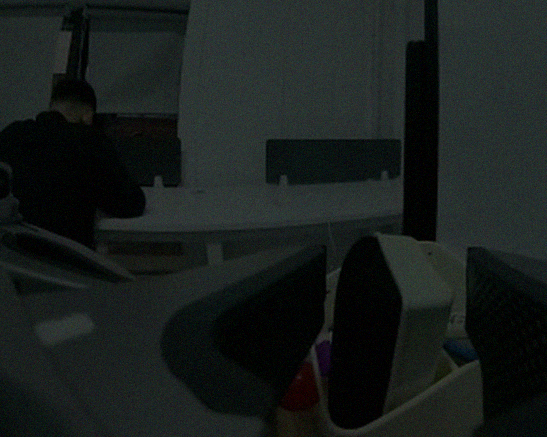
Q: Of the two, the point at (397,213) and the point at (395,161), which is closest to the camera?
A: point at (397,213)
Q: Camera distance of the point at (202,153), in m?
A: 1.62
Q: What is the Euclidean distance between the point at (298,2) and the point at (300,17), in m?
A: 0.10
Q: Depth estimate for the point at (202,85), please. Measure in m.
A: 1.51
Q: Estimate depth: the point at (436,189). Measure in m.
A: 0.19
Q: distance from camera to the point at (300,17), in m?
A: 1.41
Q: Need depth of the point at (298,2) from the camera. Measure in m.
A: 1.38
